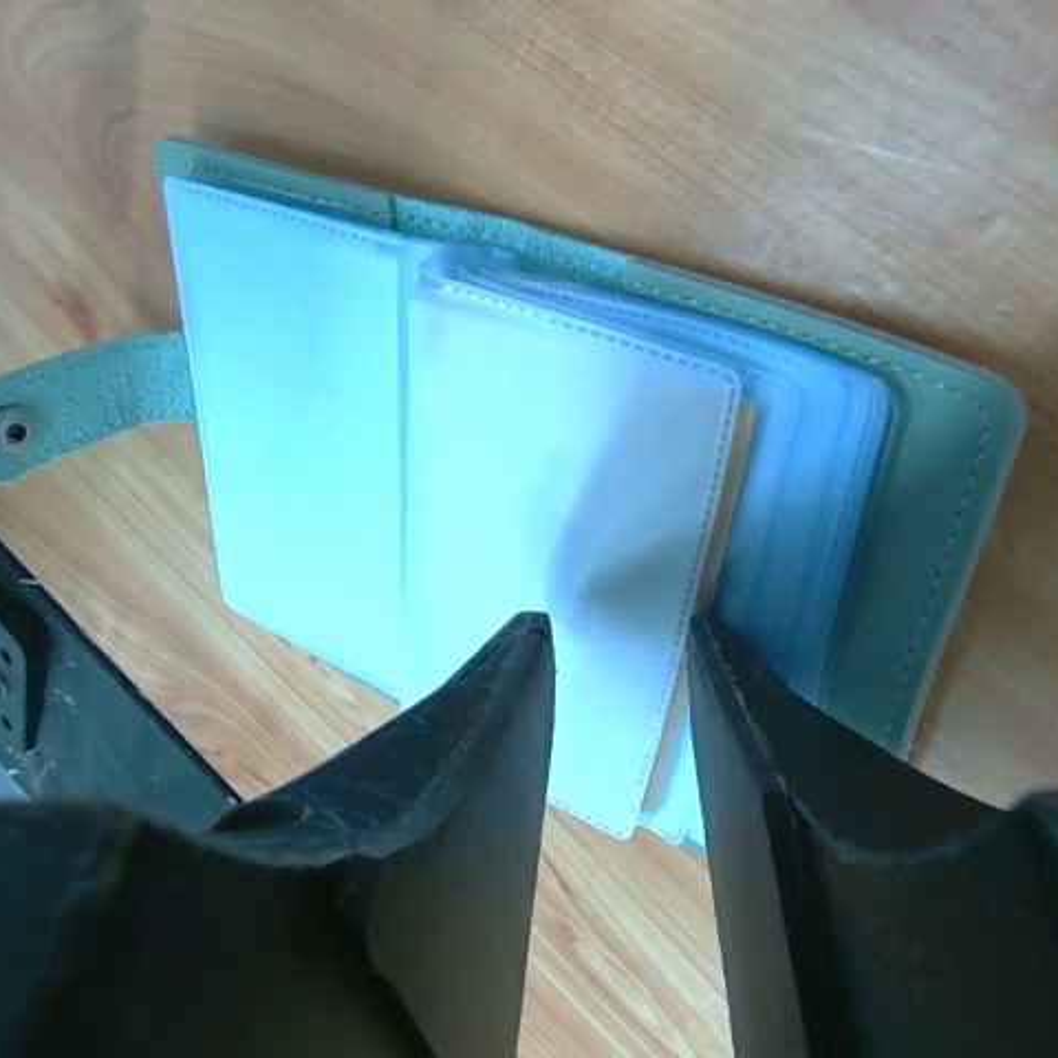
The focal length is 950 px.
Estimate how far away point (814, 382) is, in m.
0.123
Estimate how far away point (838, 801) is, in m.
0.076
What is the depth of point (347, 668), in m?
0.200
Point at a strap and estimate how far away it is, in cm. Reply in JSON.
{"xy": [109, 386], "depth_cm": 19.4}
